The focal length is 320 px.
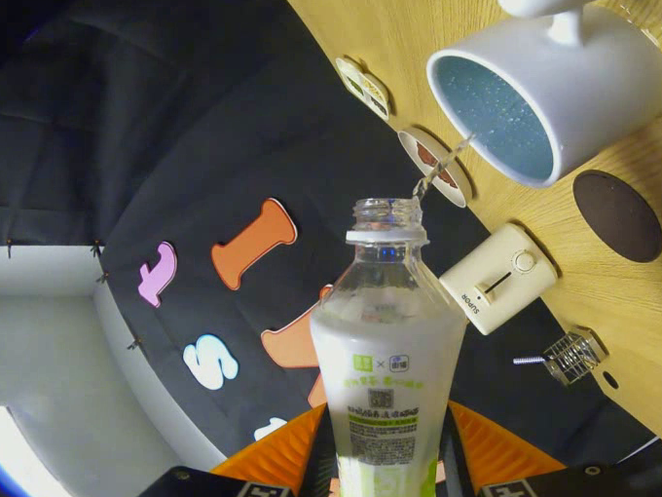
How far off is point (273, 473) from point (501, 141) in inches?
6.40

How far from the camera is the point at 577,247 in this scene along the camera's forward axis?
0.854 feet

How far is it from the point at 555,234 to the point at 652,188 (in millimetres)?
209

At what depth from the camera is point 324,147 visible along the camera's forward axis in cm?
80.3

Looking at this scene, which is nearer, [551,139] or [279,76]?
[551,139]

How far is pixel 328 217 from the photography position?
2.556 ft

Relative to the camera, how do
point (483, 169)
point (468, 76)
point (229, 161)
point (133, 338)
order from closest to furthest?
point (468, 76) → point (483, 169) → point (229, 161) → point (133, 338)

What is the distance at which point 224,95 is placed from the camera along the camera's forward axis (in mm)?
983

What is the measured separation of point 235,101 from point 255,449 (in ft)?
3.705

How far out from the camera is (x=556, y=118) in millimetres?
59

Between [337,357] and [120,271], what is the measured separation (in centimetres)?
144.5

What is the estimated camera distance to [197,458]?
1.558m

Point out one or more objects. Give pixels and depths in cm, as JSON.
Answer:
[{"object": "coaster", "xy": [617, 215], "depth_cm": 15.6}, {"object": "white cup", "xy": [551, 74], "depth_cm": 5.4}]

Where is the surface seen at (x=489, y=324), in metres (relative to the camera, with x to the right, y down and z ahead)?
(0.210, 0.116, 0.378)

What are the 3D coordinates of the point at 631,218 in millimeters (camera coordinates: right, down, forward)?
(194, -30, 140)

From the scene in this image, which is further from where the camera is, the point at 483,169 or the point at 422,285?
the point at 483,169

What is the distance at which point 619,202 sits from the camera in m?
0.144

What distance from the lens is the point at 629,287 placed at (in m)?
0.193
